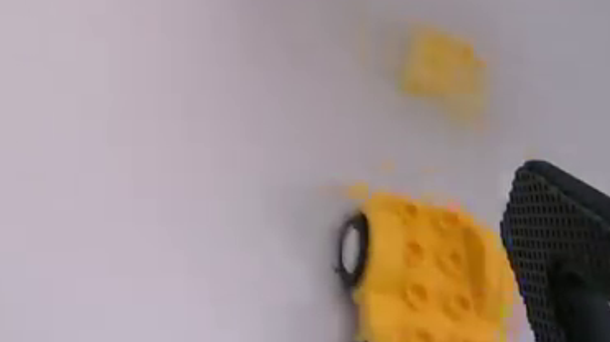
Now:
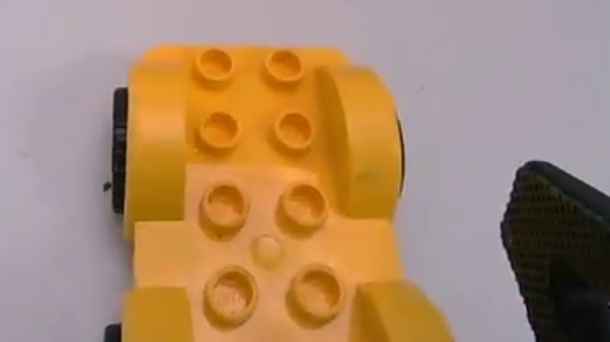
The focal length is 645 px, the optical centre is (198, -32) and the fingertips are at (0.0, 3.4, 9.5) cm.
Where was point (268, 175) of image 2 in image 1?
[440, 283]
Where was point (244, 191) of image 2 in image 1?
[427, 289]
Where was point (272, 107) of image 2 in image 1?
[441, 245]
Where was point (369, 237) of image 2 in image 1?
[492, 333]
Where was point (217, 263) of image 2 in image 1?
[414, 325]
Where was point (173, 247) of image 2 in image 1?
[392, 310]
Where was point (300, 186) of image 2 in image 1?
[457, 294]
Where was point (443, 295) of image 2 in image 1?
out of view
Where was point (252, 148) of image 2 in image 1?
[431, 266]
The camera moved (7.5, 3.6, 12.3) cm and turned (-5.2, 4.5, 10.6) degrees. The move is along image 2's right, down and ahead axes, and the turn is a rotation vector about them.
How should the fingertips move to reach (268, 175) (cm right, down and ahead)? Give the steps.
Same point in image 1: (440, 283)
Lens distortion: small
With the camera's turn undone = (440, 283) rotated by (5.2, -4.5, -10.6) degrees = (421, 165)
Disparity in x = 421 - 268 = 153 px
Pixels from centre = 421 - 198 = 223 px
Depth = (focal length × move right - pixels from centre × move ahead) / disparity = (645 × 7.5 - 223 × 12.3) / 153 = (4837.5 - 2742.9) / 153 = 2094.6 / 153 = 13.7 cm
Right of the camera = (x - centre x) × depth / focal length = (268 - 198) × 13.7 / 645 = 1.5 cm
Down from the camera = (y - centre y) × depth / focal length = (175 - (-32)) × 13.7 / 645 = 4.4 cm
Offset = (right, down, depth) - fingertips = (1.5, 4.4, 13.7) - (0.0, 3.4, 9.5) = (1.5, 1.0, 4.2) cm
Is that point where the fingertips would close? no
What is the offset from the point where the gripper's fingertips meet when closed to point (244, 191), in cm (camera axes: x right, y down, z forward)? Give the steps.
Same point in image 1: (427, 289)
Lens distortion: small
With the camera's turn undone = (427, 289) rotated by (5.2, -4.5, -10.6) degrees = (411, 172)
Disparity in x = 411 - 244 = 167 px
Pixels from centre = 411 - 198 = 213 px
Depth = (focal length × move right - pixels from centre × move ahead) / disparity = (645 × 7.5 - 213 × 12.3) / 167 = (4837.5 - 2619.9) / 167 = 2217.6 / 167 = 13.3 cm
Right of the camera = (x - centre x) × depth / focal length = (244 - 198) × 13.3 / 645 = 0.9 cm
Down from the camera = (y - centre y) × depth / focal length = (191 - (-32)) × 13.3 / 645 = 4.6 cm
Offset = (right, down, depth) - fingertips = (0.9, 4.6, 13.3) - (0.0, 3.4, 9.5) = (0.9, 1.2, 3.8) cm
Is that point where the fingertips would close? no
